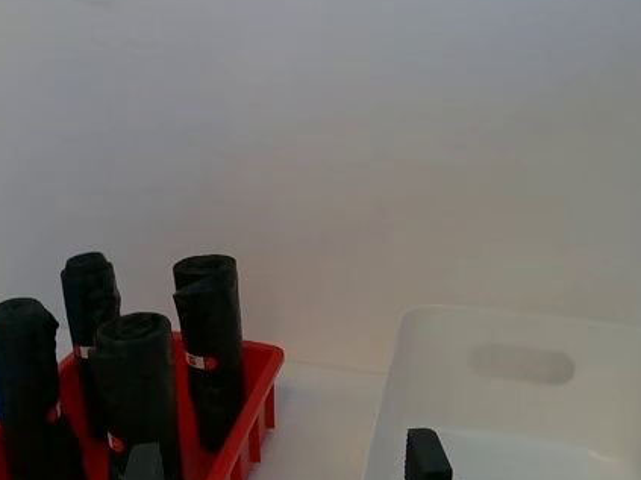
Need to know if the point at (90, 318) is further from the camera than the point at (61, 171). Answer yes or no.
No
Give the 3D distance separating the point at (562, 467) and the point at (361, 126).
32.1 centimetres
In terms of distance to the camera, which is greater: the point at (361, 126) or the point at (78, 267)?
The point at (361, 126)
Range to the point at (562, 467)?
47.1 centimetres
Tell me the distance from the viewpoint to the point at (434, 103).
51.0 centimetres
